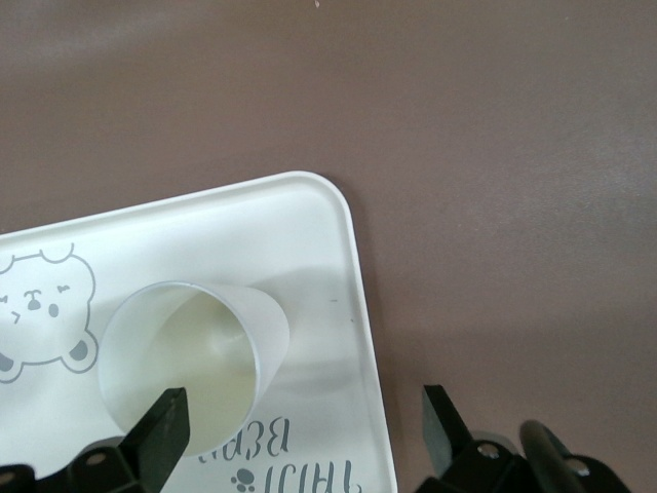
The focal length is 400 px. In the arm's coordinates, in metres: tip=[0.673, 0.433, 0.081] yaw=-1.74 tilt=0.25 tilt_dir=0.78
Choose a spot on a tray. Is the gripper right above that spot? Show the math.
Tray: pixel (274, 233)
Where the gripper would land: (338, 350)
Error right in the picture ~ -0.040 m
Error up in the picture ~ 0.071 m
Picture right, in the arm's axes = (cos(yaw), sin(yaw)) = (cos(-1.74), sin(-1.74)) = (-0.168, -0.986)
Picture up, in the arm's axes = (-sin(yaw), cos(yaw)) = (0.986, -0.168)
Move = error right * picture right + error up * picture up = -0.040 * (-0.168, -0.986) + 0.071 * (0.986, -0.168) = (0.077, 0.028) m
New position = tip + move = (0.673, 0.433) + (0.077, 0.028) = (0.750, 0.461) m
Distance to move = sqrt(0.077**2 + 0.028**2) = 0.082 m
Lined up (within 0.02 m)? 0.082 >= 0.02, so no
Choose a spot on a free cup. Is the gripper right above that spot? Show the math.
Free cup: pixel (216, 341)
Where the gripper would land: (338, 350)
Error right in the picture ~ -0.080 m
Error up in the picture ~ 0.004 m
Picture right, in the arm's axes = (cos(yaw), sin(yaw)) = (cos(-1.74), sin(-1.74)) = (-0.168, -0.986)
Picture up, in the arm's axes = (-sin(yaw), cos(yaw)) = (0.986, -0.168)
Move = error right * picture right + error up * picture up = -0.080 * (-0.168, -0.986) + 0.004 * (0.986, -0.168) = (0.017, 0.078) m
New position = tip + move = (0.673, 0.433) + (0.017, 0.078) = (0.690, 0.511) m
Distance to move = sqrt(0.017**2 + 0.078**2) = 0.080 m
Lined up (within 0.02 m)? 0.080 >= 0.02, so no
